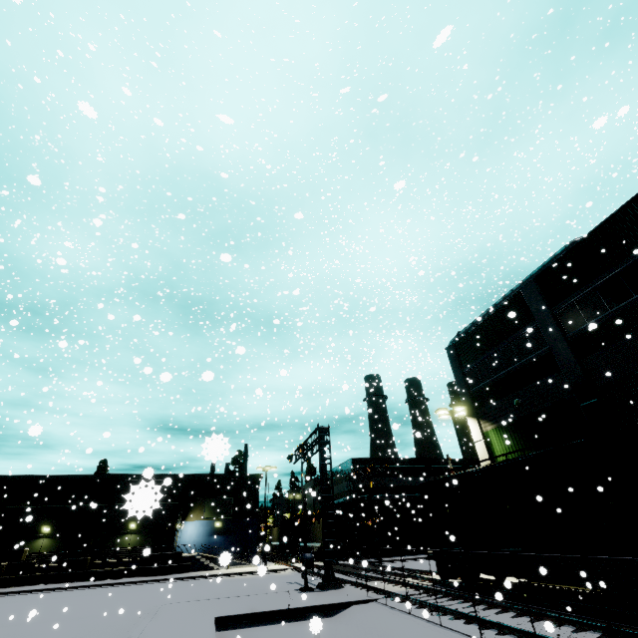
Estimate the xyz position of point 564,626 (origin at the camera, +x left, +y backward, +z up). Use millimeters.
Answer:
(-7426, -9641, -9294)

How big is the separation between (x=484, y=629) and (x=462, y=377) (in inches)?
649

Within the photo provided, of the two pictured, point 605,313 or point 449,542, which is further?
point 449,542

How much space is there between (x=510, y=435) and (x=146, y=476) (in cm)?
2129

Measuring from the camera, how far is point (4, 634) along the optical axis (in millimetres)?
13555

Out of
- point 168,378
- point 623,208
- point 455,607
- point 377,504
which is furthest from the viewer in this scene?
point 377,504

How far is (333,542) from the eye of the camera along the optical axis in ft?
120

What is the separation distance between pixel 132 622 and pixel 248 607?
5.23 m

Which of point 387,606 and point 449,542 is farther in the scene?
point 449,542

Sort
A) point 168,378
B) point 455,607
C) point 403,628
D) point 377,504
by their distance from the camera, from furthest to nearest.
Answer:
point 377,504, point 455,607, point 403,628, point 168,378

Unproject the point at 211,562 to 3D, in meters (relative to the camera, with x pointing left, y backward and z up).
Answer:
(13.01, -38.72, -29.58)

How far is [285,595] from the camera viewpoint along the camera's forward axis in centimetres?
1703

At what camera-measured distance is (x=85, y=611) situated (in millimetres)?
17438

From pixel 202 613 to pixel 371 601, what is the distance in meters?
7.60

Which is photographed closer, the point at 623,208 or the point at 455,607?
the point at 455,607

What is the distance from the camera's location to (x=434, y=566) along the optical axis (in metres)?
28.6

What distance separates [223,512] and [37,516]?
20808 millimetres

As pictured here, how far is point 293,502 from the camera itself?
7438 centimetres

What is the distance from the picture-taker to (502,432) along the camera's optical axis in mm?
20469

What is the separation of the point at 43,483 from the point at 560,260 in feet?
195

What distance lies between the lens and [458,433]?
906 inches

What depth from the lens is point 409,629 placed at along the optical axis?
1066 centimetres

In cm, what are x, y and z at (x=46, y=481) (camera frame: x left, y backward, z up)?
(3507, -4103, -2096)
